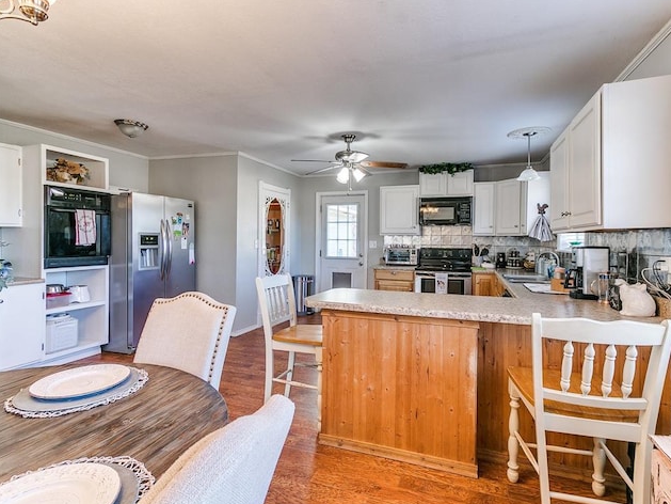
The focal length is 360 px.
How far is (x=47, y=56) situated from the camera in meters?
2.24

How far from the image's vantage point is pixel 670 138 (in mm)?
1673

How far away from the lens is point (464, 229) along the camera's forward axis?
5.48m

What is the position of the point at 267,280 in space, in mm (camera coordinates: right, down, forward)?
(-492, 203, 2557)

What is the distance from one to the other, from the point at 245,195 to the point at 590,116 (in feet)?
12.7

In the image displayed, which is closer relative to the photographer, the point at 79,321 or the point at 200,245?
the point at 79,321

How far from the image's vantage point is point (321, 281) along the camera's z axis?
249 inches

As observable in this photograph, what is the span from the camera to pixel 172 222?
4.30 meters

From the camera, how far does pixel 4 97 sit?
2907mm

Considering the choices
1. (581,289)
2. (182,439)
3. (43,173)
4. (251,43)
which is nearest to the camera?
(182,439)

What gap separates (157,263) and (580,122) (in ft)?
13.7

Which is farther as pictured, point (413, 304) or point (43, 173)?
point (43, 173)

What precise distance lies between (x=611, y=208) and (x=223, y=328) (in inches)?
76.2

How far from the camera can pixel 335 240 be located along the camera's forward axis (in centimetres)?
625

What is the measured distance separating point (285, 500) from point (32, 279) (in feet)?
10.4

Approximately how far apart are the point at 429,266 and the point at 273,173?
2.78m

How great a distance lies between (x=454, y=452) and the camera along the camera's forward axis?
6.33 ft

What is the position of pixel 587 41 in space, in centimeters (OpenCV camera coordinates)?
(144, -121, 204)

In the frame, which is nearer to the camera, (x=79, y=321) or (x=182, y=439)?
(x=182, y=439)

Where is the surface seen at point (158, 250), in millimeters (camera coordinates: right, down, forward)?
(-2067, -19, 4149)

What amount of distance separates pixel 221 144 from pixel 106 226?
5.18 ft

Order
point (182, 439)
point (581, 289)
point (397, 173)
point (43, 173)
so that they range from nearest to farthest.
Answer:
point (182, 439), point (581, 289), point (43, 173), point (397, 173)

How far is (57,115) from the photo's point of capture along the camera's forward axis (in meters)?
3.33
